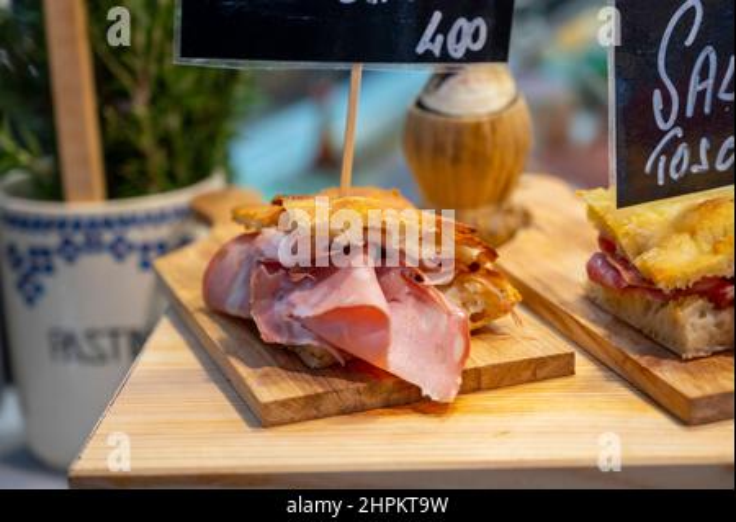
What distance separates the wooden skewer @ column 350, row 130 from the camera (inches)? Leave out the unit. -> 26.1
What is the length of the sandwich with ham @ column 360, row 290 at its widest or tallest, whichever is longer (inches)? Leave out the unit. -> 5.0
